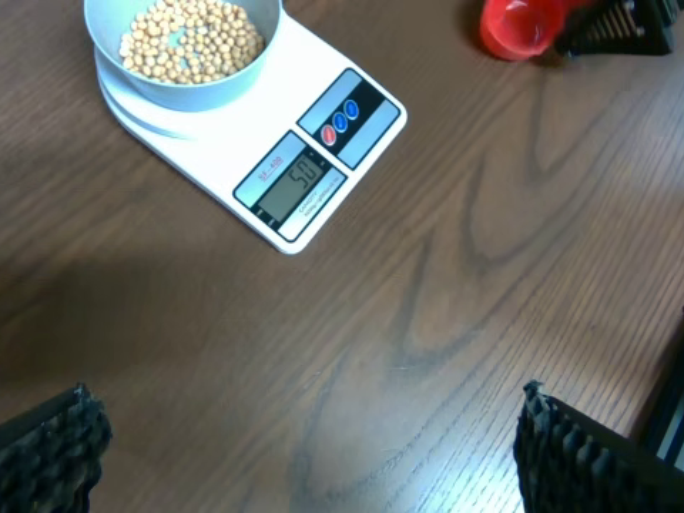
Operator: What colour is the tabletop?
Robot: The tabletop is brown.
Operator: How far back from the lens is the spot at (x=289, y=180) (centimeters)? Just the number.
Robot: 33.1
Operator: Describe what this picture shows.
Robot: A bowl of round, pale beige beans or chickpeas sits on a white digital scale on a brown wood-grain table, with a red object at the top right and dark, textured gripper fingers at the lower edges.
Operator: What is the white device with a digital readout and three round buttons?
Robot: It is a digital kitchen scale.
